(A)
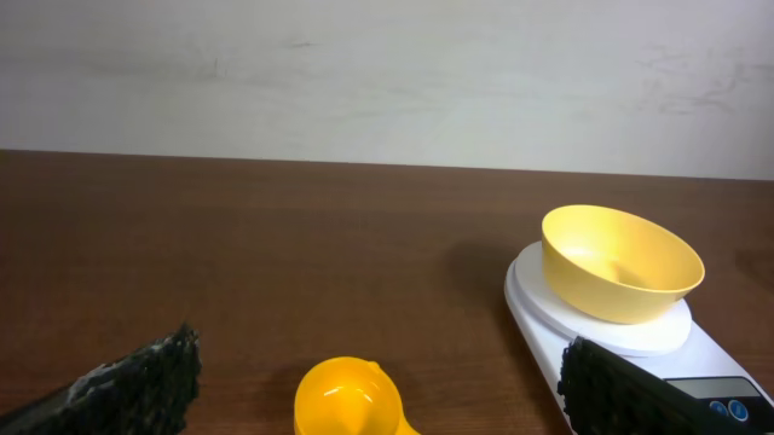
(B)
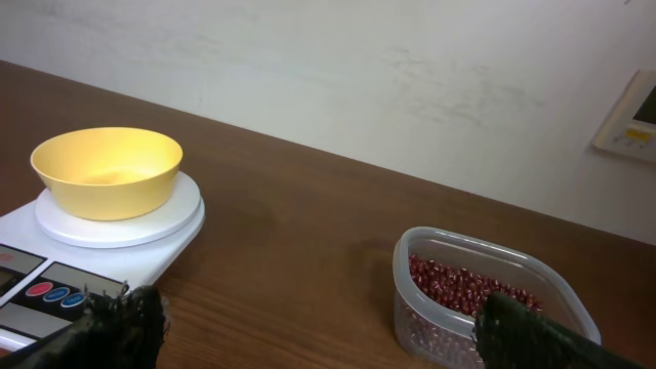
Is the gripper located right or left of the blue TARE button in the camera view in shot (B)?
right
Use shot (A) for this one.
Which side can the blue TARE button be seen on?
right
